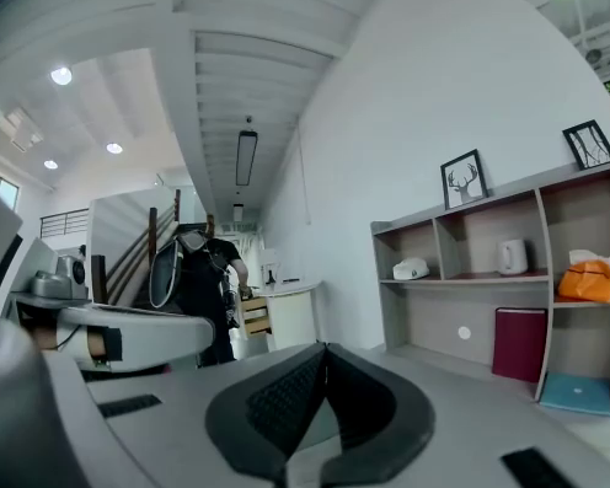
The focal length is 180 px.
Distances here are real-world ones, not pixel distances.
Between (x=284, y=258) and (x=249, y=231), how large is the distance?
3.21 meters

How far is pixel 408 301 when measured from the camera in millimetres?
751

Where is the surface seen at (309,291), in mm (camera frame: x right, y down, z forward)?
(25, 327, 1242)

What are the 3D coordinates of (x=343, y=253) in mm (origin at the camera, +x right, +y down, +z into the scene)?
(269, 68, 1272)

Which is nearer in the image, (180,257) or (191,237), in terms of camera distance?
(180,257)

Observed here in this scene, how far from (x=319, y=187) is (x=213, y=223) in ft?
11.59

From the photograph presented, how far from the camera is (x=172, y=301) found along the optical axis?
1.20 meters

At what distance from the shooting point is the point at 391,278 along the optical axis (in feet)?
2.46

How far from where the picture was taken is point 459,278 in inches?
17.65

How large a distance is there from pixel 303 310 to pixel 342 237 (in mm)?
563

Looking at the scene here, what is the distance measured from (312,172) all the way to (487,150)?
4.759 ft

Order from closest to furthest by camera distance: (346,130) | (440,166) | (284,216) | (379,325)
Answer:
(440,166), (379,325), (346,130), (284,216)

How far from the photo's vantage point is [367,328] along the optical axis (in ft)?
3.42

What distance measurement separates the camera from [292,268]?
2.48 metres

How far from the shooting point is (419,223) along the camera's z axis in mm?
591

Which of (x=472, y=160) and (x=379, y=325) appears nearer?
(x=472, y=160)

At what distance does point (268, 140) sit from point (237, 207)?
2.16 metres

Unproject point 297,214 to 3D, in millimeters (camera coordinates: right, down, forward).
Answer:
(-96, -346, 2176)

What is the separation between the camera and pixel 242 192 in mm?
3799

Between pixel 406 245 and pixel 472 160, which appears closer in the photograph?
pixel 472 160

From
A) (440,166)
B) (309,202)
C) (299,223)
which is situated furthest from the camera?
(299,223)

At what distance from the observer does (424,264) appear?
0.62 m

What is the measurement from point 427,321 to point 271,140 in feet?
8.90
